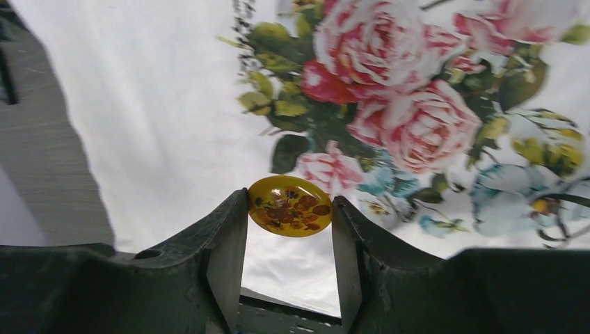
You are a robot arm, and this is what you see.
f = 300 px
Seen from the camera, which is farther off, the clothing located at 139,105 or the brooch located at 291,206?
The clothing.
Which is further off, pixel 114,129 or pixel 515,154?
Pixel 114,129.
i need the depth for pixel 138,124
0.305 meters.
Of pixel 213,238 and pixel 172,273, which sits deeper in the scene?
Pixel 213,238.
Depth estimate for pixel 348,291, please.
0.104 meters.
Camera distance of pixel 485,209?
0.189 meters.
